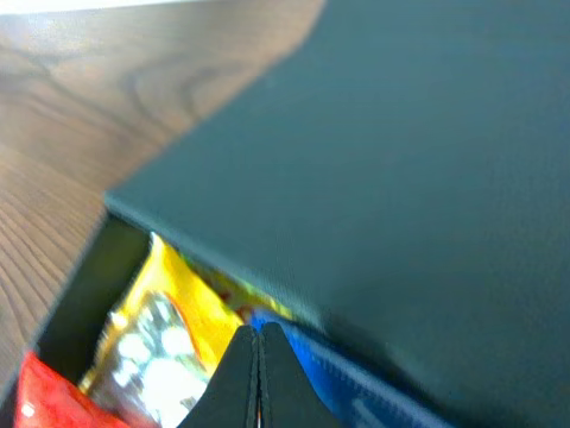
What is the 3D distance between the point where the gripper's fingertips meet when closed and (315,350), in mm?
26

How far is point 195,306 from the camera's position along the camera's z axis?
0.575 ft

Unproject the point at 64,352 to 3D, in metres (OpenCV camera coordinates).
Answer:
(-0.113, 0.071, 0.188)

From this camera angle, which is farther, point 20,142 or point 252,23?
point 20,142

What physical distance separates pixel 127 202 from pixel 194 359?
78 mm

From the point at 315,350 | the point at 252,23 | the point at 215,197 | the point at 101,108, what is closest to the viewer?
the point at 315,350

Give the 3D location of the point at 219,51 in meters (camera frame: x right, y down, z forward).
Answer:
(-0.055, -0.136, 0.317)

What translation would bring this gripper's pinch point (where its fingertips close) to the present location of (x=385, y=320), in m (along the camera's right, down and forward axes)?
(0.037, -0.004, 0.020)

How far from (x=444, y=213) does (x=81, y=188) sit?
0.313 metres

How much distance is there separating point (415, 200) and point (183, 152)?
0.385ft

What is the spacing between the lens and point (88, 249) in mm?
186

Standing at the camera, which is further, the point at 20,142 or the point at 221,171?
the point at 20,142

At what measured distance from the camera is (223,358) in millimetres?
76

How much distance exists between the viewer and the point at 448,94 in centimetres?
18.7

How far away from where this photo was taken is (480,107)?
176 millimetres

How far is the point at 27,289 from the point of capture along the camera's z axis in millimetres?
320

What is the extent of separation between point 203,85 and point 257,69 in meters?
0.051

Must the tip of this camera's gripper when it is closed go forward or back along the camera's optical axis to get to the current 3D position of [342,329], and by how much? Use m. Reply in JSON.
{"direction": "forward", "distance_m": 0.020}

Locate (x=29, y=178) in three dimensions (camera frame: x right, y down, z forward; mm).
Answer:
(-272, -37, 386)

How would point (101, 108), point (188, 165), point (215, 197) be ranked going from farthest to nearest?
point (101, 108) > point (188, 165) > point (215, 197)

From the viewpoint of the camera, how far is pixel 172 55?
34.6 centimetres

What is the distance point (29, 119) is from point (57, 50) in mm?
103

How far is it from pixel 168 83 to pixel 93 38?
181 mm

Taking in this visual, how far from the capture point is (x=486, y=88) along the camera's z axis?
185 mm

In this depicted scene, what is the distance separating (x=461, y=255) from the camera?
12.5 cm

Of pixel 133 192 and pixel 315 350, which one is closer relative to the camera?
pixel 315 350

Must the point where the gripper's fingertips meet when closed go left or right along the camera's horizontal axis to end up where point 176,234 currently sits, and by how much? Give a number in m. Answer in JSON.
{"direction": "left", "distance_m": 0.037}
